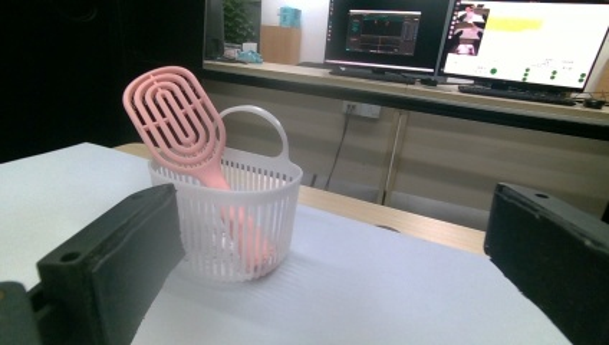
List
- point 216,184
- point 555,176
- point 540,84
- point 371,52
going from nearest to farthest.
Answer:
point 216,184, point 555,176, point 540,84, point 371,52

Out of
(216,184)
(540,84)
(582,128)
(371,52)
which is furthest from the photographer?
(371,52)

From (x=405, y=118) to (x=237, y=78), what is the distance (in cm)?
74.8

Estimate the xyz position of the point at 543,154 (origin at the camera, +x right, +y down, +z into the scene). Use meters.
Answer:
(0.923, -0.068, 1.193)

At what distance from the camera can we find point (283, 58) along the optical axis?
2.792 metres

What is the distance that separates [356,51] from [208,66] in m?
0.802

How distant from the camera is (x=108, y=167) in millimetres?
486

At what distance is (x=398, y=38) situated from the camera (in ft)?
5.294

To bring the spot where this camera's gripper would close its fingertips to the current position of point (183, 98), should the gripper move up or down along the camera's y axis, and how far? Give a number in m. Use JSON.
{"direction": "up", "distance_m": 0.079}

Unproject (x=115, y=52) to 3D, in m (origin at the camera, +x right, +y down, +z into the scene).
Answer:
(-0.859, -0.545, 1.413)

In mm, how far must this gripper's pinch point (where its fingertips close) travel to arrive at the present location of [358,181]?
1474

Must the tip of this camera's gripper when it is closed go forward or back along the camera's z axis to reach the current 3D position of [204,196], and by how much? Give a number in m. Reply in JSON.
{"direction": "forward", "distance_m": 0.127}

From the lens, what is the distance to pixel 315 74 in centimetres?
152.7

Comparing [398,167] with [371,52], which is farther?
[371,52]

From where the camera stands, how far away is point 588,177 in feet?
3.795

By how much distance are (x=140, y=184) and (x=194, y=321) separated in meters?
0.269

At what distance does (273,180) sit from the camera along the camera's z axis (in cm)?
31.3

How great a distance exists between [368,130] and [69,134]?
52.38 inches

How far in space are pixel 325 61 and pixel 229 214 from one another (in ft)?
5.648

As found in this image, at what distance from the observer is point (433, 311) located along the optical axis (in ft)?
0.857

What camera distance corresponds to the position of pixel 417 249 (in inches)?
13.65

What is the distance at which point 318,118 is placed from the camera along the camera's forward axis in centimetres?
153.2

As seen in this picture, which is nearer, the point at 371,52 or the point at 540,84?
the point at 540,84

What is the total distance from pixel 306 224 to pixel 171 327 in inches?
7.30

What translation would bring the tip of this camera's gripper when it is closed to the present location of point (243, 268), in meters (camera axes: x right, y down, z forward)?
(-0.061, 0.076, 0.154)

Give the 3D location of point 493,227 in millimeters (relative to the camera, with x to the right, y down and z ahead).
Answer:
(53, 16, 86)

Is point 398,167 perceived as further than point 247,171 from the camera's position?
Yes
